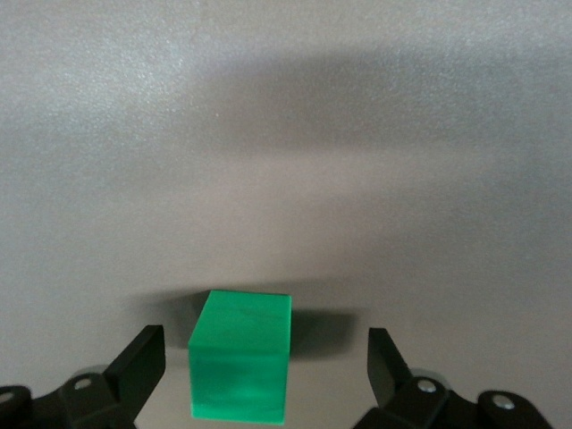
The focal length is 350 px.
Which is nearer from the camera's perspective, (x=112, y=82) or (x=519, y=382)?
(x=112, y=82)

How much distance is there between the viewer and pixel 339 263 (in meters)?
0.134

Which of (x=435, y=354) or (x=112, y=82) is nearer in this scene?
(x=112, y=82)

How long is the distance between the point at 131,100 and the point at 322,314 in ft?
0.352

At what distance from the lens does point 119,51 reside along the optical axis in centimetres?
11.4

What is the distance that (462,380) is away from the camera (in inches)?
5.98

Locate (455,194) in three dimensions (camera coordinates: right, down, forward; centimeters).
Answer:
(6.0, -0.9, 12.5)

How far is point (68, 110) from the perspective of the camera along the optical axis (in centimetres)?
12.0

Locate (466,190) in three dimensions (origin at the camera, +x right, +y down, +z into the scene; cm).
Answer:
(6.4, -1.0, 12.5)

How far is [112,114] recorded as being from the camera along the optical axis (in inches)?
4.72

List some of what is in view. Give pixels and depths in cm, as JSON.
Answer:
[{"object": "green cube", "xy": [241, 354], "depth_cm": 11.6}]

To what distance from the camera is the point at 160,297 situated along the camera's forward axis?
0.463 feet

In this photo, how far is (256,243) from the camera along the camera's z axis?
0.435 feet

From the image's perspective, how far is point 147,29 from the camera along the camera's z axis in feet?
0.369

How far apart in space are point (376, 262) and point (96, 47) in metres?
0.124

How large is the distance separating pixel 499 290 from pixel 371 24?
0.364 feet

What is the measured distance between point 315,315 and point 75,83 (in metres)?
0.123
